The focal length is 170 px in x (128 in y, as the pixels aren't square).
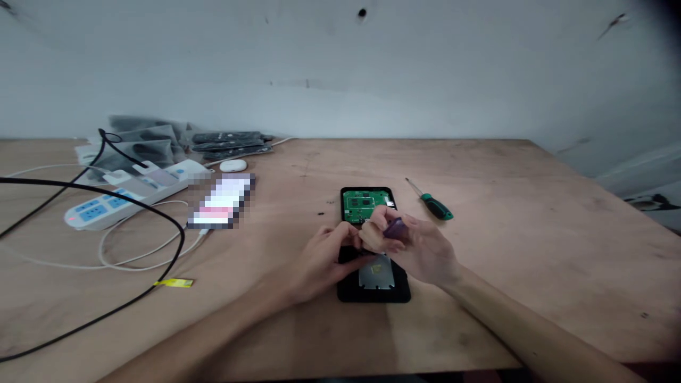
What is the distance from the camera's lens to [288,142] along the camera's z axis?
1.656 ft

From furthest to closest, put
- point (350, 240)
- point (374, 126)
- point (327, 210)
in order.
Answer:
point (374, 126), point (327, 210), point (350, 240)

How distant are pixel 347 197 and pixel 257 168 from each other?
257 mm

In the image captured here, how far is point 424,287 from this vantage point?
256 millimetres

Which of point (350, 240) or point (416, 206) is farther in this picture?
point (416, 206)

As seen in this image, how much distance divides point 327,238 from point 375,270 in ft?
0.362

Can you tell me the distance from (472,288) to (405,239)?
94 mm

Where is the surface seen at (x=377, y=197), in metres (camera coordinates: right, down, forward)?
(0.083, 0.013, 0.363)

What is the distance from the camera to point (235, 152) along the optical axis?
42.8 centimetres

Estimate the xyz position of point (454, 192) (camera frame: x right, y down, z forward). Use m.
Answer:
(0.266, -0.001, 0.387)

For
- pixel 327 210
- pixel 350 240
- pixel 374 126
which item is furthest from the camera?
pixel 374 126

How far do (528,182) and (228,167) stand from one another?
29.45 inches

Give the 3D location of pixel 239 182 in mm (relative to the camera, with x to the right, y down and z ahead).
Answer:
(-222, -30, 370)

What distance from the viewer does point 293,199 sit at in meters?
0.362

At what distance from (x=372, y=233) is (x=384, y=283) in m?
0.120

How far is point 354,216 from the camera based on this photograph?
1.071 feet

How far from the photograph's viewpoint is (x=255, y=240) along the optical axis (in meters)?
0.299

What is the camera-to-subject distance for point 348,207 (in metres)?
0.343

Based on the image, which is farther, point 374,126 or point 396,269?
point 374,126

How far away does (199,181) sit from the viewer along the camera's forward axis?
37.4cm

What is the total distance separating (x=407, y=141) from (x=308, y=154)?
314 millimetres

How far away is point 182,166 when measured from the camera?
15.47 inches
